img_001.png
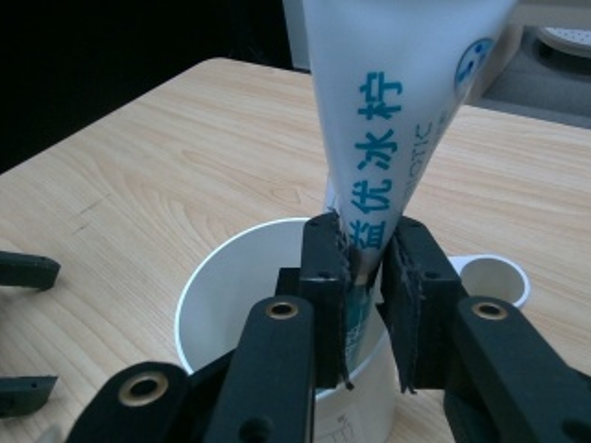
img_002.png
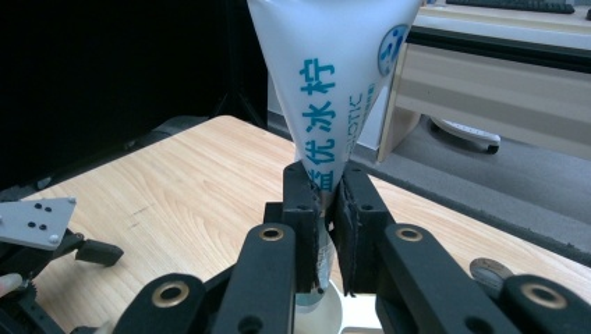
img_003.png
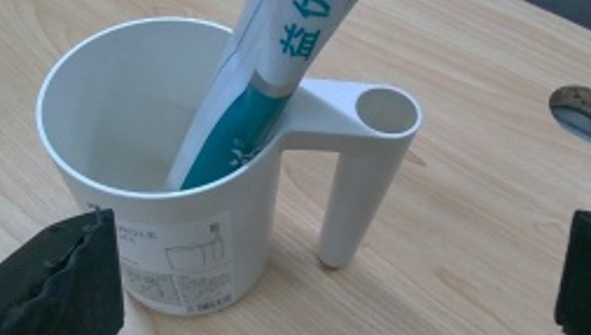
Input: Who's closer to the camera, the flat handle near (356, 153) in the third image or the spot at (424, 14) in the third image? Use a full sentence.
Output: When the flat handle near (356, 153) in the third image and the spot at (424, 14) in the third image are compared by distance to the camera, the closer is the flat handle near (356, 153) in the third image.
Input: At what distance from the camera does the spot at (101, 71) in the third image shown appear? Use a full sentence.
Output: Along the camera's viewing axis, the spot at (101, 71) in the third image shown is 17.8 centimeters out.
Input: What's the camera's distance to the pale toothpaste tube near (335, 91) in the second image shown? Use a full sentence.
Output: The depth of the pale toothpaste tube near (335, 91) in the second image shown is 6.6 centimeters.
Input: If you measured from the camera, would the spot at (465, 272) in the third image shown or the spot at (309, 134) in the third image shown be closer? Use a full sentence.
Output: Of the spot at (465, 272) in the third image shown and the spot at (309, 134) in the third image shown, the lower depth value goes to the spot at (309, 134) in the third image shown.
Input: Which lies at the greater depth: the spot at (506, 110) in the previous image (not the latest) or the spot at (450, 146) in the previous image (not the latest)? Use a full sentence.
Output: Of the pair the spot at (506, 110) in the previous image (not the latest) and the spot at (450, 146) in the previous image (not the latest), the one farther out is the spot at (450, 146) in the previous image (not the latest).
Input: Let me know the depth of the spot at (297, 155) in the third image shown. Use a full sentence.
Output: The z-distance from the camera to the spot at (297, 155) in the third image shown is 27.2 centimeters.
